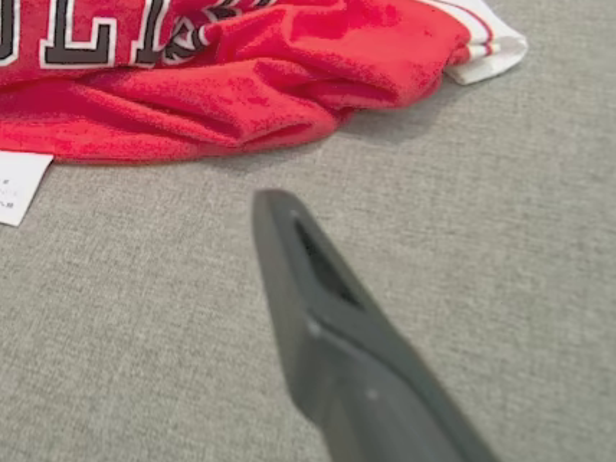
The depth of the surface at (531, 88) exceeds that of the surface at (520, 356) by 73 millimetres.
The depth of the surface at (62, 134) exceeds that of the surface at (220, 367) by 47 millimetres.
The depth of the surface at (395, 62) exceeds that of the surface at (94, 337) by 37 millimetres.
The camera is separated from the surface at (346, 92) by 244 millimetres.
